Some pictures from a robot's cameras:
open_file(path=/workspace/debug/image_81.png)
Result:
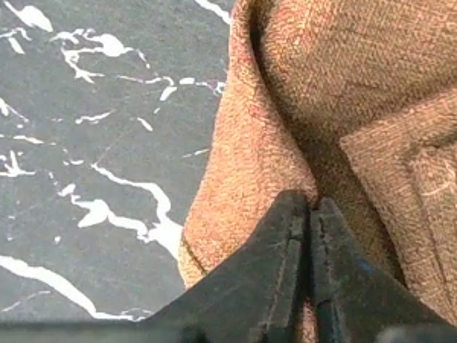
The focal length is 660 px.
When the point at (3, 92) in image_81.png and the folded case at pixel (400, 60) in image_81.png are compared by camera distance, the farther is the point at (3, 92) in image_81.png.
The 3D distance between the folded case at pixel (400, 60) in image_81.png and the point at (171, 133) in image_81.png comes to 71 mm.
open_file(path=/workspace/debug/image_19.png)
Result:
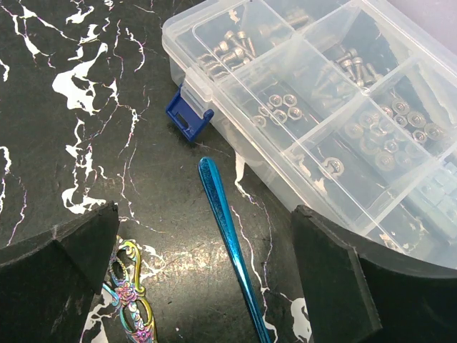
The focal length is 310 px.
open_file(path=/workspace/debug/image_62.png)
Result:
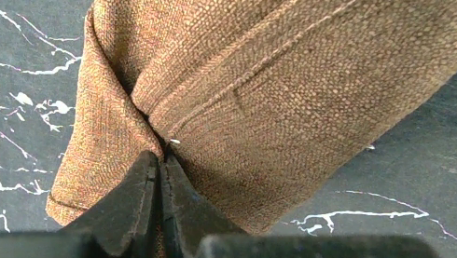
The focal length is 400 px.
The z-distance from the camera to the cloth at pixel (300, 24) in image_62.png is 93 mm.
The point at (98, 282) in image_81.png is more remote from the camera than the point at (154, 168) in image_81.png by 31 mm.
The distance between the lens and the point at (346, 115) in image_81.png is 151 mm.
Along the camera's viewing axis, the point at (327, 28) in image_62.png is 92 mm out.
